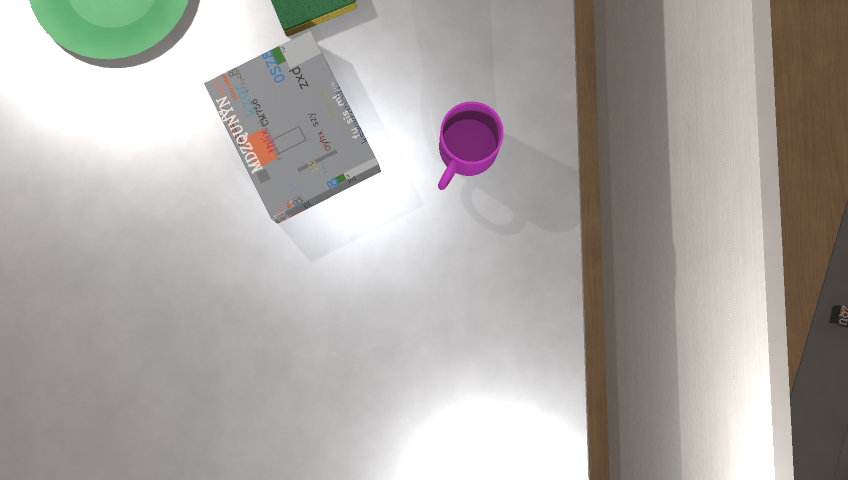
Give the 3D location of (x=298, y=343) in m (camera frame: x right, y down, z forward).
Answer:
(-0.166, 0.137, 1.341)

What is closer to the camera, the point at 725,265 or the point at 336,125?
the point at 725,265

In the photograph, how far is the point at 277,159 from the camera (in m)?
1.303

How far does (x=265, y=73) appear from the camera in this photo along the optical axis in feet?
4.309

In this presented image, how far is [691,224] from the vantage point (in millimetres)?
1372

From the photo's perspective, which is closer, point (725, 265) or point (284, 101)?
point (725, 265)

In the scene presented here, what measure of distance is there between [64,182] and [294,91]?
34.0 cm

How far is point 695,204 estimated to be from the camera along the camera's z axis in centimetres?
135.1

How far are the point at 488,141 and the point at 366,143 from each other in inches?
6.75

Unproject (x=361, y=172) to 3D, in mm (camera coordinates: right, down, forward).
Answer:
(-80, -87, 1301)

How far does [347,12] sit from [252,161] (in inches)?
9.94

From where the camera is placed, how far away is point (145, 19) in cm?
137.6

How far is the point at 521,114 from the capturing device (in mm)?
1371

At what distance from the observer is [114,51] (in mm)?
1362

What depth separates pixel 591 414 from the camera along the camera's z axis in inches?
79.89

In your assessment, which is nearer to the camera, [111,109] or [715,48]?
[715,48]

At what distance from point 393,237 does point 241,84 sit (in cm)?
28.2
